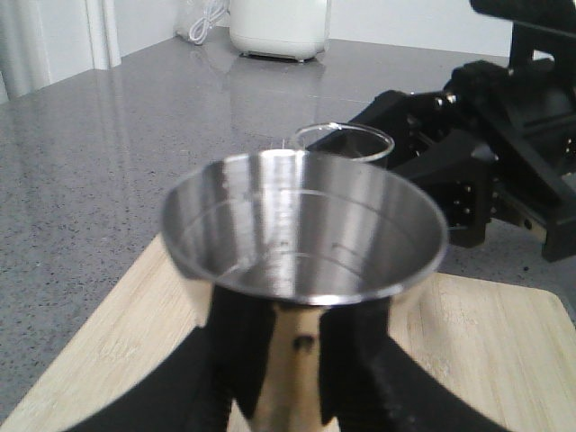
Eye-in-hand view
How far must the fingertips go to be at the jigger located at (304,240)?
30 millimeters
